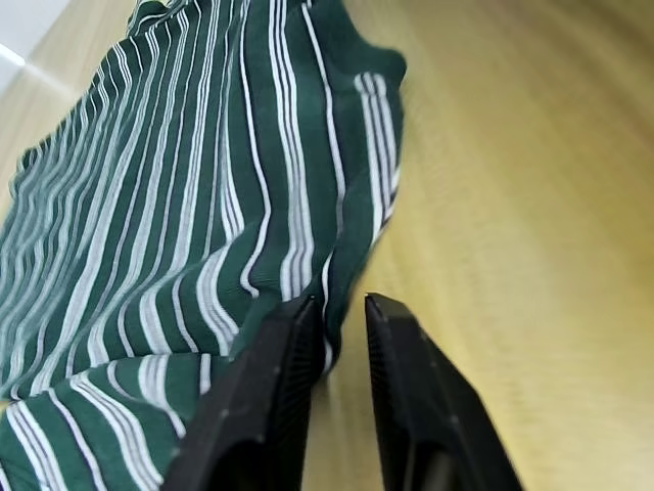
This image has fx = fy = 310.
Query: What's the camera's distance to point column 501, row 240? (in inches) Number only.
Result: 4.1
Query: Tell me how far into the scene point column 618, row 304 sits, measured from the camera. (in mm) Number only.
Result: 85
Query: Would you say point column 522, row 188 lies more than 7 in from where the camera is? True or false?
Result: False.
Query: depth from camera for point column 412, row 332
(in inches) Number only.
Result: 2.8
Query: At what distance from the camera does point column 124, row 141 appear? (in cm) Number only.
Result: 24.4
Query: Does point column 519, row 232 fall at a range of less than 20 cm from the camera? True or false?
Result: True.
